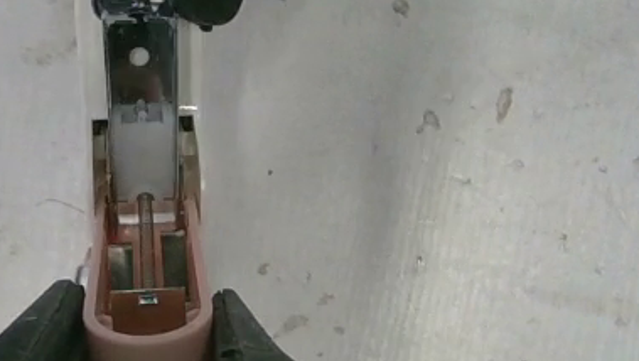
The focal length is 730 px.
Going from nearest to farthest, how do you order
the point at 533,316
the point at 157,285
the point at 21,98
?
the point at 157,285
the point at 21,98
the point at 533,316

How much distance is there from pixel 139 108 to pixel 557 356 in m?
0.168

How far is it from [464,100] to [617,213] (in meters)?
0.061

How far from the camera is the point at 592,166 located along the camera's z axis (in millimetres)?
252

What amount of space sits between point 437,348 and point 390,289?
0.081 ft

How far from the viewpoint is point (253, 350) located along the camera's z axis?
0.342 ft

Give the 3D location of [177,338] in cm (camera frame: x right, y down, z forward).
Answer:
(-2.3, 2.5, 11.3)

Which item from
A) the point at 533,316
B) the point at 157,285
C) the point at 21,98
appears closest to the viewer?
the point at 157,285

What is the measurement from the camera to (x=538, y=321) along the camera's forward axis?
0.251 metres

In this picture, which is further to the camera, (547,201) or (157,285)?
(547,201)

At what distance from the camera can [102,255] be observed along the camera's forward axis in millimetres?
134

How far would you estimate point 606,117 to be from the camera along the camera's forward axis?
0.830ft

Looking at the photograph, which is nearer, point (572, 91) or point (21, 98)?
point (21, 98)

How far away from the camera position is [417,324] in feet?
0.808

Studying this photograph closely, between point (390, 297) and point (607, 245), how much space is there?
0.070m

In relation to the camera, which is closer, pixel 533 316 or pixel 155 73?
pixel 155 73

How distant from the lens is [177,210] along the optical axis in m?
0.154

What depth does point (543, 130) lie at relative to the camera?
0.251m

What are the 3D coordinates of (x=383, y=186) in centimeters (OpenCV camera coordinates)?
(1.9, 0.2, 24.4)

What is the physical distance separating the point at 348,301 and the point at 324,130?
5.6cm

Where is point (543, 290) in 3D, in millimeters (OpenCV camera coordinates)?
(70, 36, 251)

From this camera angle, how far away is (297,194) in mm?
241

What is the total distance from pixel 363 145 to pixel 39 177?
0.107 meters
